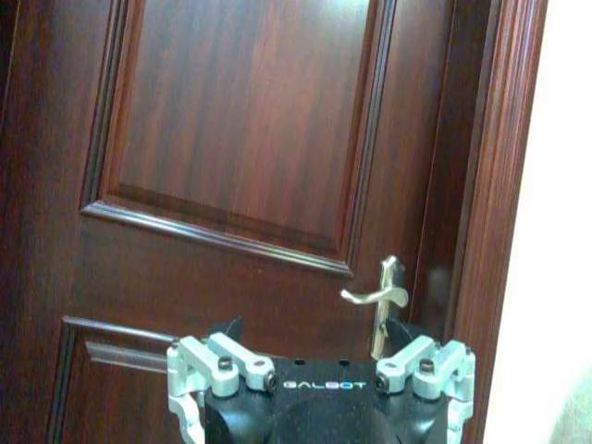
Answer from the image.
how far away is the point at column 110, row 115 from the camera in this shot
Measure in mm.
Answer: 453 millimeters
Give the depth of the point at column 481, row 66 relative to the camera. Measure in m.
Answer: 0.477 meters
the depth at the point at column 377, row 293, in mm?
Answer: 504 millimeters
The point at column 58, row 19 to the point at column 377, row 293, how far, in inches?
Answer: 22.8 inches
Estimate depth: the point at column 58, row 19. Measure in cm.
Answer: 43.7 centimeters
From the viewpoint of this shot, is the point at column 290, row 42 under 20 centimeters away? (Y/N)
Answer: N
